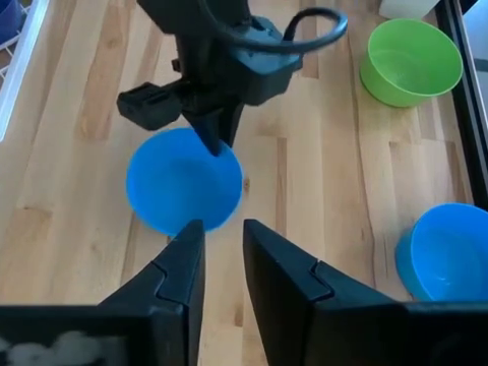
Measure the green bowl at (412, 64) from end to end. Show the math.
Actual span ≈ 12.2 cm
Endpoints: (361, 63), (462, 63)
Apparent span = 462 - 361 = 101 px
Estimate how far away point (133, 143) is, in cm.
40.1
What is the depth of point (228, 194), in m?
0.363
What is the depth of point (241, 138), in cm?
41.1
